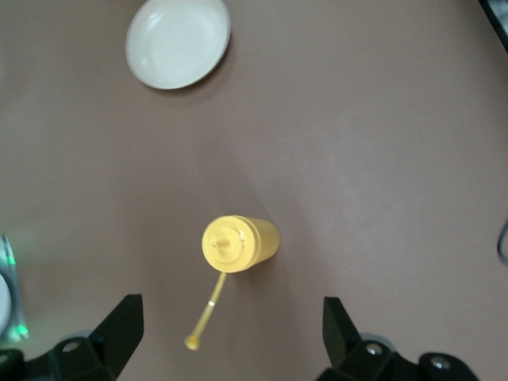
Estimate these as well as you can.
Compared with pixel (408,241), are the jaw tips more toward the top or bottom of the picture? Bottom.
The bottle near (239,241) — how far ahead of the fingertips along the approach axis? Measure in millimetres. 157 mm.
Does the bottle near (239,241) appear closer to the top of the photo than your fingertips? Yes.
